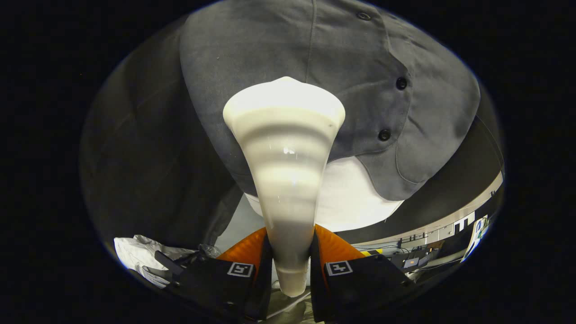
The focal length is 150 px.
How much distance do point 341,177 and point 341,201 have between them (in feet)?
0.189

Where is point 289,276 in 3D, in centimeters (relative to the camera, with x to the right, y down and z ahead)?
(-0.2, 11.1, 9.7)

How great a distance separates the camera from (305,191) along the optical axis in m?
0.105

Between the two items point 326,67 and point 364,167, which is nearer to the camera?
point 326,67

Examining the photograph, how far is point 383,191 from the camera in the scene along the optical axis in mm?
177

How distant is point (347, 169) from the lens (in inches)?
6.53

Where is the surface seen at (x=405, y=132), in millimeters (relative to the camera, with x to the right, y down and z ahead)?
(120, -43, 117)

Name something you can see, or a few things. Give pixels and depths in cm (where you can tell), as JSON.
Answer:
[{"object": "white cloth", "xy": [355, 197], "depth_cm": 19.8}, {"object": "crumpled white sheet", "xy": [135, 254]}, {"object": "dark cloth wall", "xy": [135, 180]}, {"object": "steamer", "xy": [284, 148]}, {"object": "shirt", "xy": [342, 77], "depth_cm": 9.3}]

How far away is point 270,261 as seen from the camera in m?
0.083

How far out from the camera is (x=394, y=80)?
8.2 cm

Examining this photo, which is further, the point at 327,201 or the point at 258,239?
the point at 327,201

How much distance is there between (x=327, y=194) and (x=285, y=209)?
113 mm

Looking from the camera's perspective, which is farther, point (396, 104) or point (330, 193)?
point (330, 193)

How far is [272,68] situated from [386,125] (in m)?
0.118

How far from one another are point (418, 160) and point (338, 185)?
0.117 metres

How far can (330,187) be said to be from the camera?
0.191 meters

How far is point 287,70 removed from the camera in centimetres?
9.7

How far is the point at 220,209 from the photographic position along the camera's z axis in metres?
0.961
